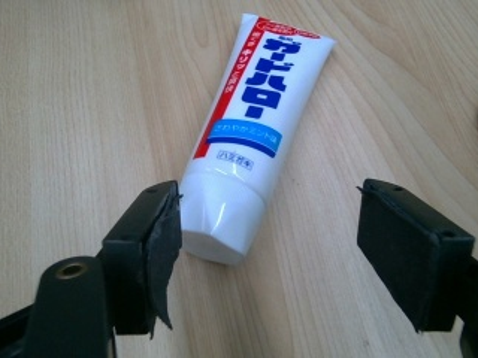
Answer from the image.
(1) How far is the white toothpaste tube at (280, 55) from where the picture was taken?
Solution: About 7.0in.
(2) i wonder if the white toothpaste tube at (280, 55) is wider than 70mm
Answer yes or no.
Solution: No.
